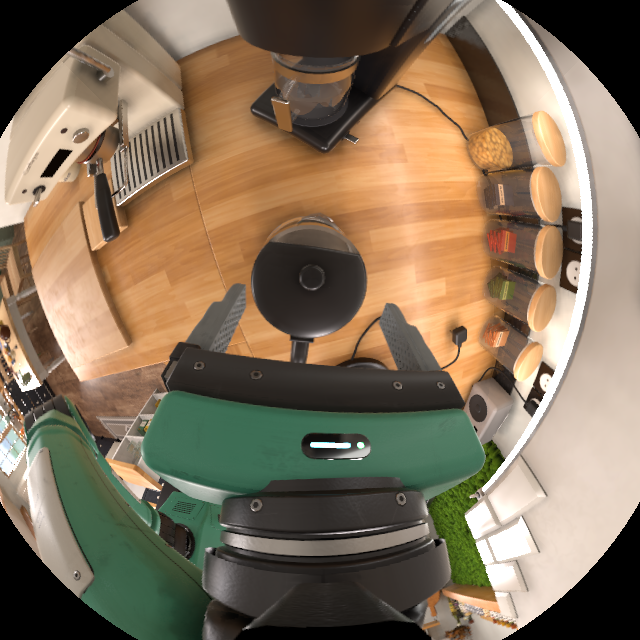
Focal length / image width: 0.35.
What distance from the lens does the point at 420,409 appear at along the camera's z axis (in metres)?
0.07

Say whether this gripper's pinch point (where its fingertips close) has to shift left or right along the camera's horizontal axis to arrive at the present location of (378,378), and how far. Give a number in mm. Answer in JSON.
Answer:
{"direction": "right", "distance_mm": 25}

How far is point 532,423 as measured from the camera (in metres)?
0.22

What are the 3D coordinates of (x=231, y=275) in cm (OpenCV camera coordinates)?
(-17.3, -8.7, 40.4)

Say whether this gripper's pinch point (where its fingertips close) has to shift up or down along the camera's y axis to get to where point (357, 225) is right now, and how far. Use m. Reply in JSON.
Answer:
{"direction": "up", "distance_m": 0.164}

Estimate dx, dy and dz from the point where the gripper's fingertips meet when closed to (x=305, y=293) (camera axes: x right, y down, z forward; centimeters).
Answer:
(-1.2, -1.6, 6.2)

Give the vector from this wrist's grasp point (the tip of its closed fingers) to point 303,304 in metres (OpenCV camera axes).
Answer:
(-0.014, -0.005, 0.067)

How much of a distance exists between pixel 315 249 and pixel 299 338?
10.2 centimetres

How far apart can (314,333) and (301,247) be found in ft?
0.32

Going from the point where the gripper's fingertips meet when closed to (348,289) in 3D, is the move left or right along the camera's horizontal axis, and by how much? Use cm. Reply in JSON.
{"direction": "right", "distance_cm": 3.3}

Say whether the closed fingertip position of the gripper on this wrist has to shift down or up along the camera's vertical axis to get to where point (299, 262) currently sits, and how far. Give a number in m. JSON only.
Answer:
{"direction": "up", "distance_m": 0.045}

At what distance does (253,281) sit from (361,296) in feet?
0.38

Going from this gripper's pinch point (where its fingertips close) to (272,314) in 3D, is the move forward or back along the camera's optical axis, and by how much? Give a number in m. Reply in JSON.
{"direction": "forward", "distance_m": 0.072}

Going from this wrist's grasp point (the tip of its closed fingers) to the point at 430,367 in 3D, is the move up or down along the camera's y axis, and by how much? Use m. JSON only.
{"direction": "down", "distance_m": 0.037}

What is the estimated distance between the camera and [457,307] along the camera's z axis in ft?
1.53

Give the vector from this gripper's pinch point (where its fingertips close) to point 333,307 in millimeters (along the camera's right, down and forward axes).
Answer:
(17, -2, 71)

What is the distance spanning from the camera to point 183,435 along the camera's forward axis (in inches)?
1.79

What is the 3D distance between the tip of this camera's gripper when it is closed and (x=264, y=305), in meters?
0.09

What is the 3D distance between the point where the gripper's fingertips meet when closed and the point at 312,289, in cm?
4.6

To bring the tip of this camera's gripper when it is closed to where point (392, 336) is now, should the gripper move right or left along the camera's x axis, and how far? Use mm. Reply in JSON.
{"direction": "right", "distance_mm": 53}
